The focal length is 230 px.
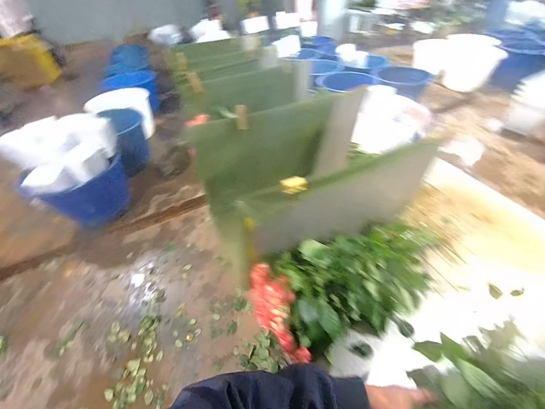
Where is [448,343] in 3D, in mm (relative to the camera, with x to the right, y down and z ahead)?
(315, 248, 415)

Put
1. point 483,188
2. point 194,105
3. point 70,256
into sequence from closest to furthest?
point 194,105, point 483,188, point 70,256

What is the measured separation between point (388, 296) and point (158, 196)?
2067 mm

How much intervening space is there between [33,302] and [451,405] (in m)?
2.099

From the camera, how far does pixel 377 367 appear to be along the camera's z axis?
53.5 cm

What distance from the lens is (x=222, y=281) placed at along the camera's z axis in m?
1.493

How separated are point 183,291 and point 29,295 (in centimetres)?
98.4

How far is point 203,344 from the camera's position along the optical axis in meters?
1.276

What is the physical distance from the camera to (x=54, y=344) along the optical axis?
1.265m

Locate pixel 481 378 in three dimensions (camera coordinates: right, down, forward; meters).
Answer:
(0.313, 0.261, 0.346)

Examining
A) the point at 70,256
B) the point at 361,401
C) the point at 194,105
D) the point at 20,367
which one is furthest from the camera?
the point at 70,256

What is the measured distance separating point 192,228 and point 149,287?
52.5 centimetres

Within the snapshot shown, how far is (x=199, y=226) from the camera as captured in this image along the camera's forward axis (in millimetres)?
1893

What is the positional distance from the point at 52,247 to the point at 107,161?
2.804ft

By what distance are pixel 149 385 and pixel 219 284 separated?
1.896ft

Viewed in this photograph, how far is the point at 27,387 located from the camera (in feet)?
3.705

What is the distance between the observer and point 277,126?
692mm

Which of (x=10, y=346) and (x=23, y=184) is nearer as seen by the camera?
(x=10, y=346)

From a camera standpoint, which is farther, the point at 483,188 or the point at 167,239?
the point at 167,239

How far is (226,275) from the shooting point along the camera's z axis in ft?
4.962

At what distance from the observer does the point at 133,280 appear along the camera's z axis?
1.547m

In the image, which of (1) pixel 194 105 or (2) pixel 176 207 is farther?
(2) pixel 176 207

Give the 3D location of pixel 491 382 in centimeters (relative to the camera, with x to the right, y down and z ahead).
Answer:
(31.7, 25.8, 33.6)
